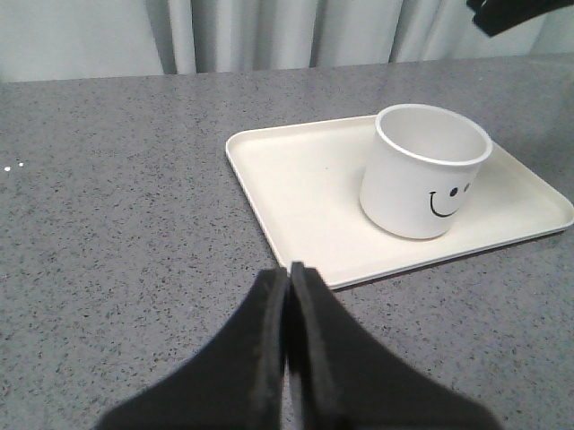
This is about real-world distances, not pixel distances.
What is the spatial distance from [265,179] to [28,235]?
0.203 m

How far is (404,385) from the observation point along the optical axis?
65mm

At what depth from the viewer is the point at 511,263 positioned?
37.3 cm

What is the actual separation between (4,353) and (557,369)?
356mm

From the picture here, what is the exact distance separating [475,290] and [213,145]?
285mm

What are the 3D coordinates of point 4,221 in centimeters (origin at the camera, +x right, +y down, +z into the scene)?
(-22.5, 2.1, 35.2)

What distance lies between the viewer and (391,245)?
14.61 inches

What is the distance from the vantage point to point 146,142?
0.457m

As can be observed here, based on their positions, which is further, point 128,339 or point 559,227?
point 559,227

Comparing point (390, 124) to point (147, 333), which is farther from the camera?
point (390, 124)

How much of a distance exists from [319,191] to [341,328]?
1.101ft

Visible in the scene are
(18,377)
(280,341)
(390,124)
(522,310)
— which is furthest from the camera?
(390,124)

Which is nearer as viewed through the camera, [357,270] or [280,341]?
[280,341]

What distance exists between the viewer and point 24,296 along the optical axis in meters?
0.300

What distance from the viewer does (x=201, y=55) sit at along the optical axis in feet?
2.006

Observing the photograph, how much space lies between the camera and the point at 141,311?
300mm

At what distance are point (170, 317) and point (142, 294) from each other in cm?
2.9

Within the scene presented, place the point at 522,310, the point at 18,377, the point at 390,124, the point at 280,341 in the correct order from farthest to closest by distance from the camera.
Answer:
the point at 390,124
the point at 522,310
the point at 18,377
the point at 280,341

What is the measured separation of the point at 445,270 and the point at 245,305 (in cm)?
29.7

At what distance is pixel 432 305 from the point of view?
0.329 meters

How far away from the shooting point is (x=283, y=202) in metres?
0.401

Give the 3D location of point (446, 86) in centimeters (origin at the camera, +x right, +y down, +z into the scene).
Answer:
(23.2, -15.9, 64.8)

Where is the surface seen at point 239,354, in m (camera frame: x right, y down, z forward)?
(-0.008, 0.027, 0.075)
